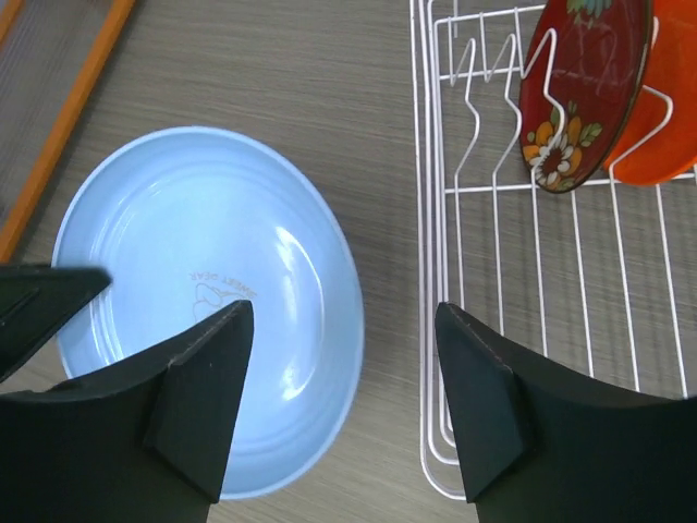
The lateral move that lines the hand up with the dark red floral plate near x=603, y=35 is 0.158 m to the right.
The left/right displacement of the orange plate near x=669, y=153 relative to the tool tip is 0.211 m to the right.
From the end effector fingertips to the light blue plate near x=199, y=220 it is 0.132 m.
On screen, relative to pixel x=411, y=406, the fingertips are higher.
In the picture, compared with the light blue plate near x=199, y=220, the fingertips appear lower.
